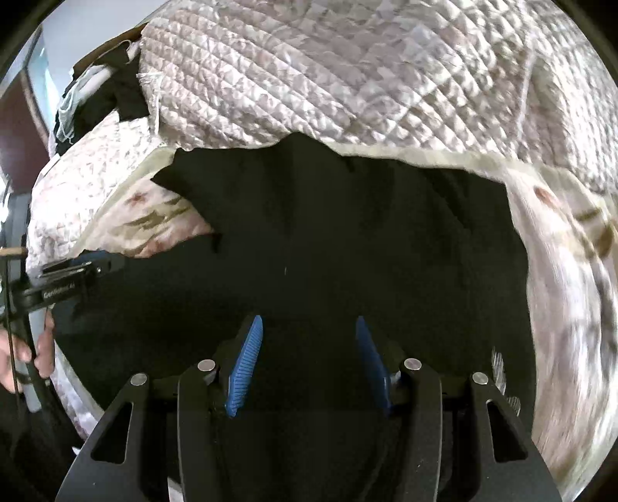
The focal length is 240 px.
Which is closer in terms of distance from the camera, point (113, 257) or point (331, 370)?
point (331, 370)

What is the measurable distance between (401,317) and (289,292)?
0.087m

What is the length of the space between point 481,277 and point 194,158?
431mm

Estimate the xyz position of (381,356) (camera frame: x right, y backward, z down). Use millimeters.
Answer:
(28, -81, 37)

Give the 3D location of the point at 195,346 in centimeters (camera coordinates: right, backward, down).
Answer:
(-9.2, -17.1, 7.2)

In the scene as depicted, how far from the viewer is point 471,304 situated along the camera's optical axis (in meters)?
0.147

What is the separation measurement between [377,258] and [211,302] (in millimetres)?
146

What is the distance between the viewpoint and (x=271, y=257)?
212 millimetres

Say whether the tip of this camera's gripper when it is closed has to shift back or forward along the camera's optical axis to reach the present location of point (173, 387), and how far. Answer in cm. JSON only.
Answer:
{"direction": "back", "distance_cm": 6.6}

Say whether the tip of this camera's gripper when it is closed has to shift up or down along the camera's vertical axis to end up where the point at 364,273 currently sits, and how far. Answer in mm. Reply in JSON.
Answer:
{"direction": "up", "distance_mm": 25}

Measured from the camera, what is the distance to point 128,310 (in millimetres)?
202

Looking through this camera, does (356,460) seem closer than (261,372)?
Yes

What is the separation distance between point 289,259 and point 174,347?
0.427 feet

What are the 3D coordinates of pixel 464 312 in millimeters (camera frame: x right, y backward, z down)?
(116, -144, 40)

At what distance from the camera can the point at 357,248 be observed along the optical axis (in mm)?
203

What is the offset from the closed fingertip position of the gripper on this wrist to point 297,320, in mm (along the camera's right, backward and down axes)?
(-8, -40, 9)

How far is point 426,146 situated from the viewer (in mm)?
340

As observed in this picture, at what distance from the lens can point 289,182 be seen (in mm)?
271

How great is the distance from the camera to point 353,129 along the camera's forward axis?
1.197 feet

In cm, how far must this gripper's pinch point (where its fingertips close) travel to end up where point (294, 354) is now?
4.0

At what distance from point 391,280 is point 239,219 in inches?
6.62

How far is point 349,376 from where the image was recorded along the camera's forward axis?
138 mm

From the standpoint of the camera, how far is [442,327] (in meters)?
0.143

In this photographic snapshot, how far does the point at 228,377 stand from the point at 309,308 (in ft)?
0.357

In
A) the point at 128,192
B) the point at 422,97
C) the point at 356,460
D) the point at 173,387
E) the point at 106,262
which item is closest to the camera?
the point at 173,387

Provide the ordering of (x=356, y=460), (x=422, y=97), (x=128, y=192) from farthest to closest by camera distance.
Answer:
1. (x=128, y=192)
2. (x=422, y=97)
3. (x=356, y=460)

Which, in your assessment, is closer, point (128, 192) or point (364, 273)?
point (364, 273)
